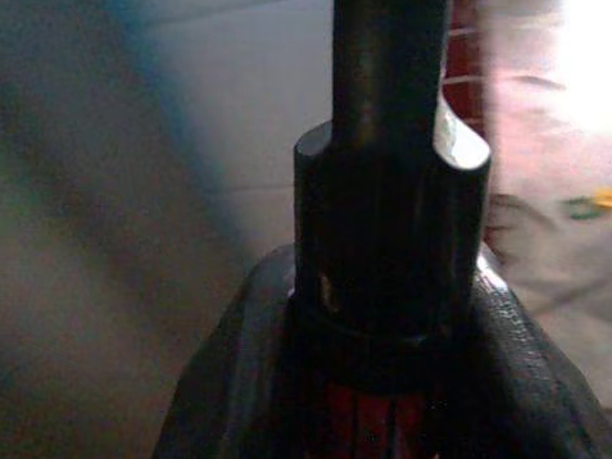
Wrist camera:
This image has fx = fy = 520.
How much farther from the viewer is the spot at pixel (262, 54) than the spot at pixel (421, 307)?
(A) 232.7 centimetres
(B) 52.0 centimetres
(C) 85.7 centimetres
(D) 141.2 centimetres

B

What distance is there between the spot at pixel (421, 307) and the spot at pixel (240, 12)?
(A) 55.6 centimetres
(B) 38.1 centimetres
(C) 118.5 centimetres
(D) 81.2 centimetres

A

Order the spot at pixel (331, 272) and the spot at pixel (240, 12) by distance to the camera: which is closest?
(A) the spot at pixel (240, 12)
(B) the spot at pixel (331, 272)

B

